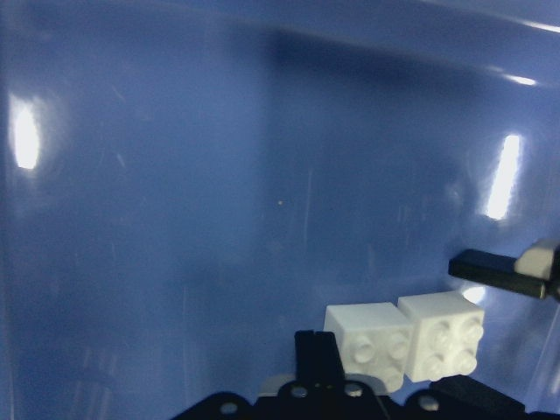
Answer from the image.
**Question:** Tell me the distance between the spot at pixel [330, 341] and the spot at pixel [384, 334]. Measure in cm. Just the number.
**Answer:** 3

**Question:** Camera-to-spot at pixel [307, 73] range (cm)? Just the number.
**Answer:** 15

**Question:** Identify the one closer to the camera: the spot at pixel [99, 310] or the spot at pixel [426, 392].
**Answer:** spot at pixel [426, 392]

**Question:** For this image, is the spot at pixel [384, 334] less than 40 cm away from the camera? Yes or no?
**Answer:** Yes

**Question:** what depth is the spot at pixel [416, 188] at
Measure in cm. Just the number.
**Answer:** 17

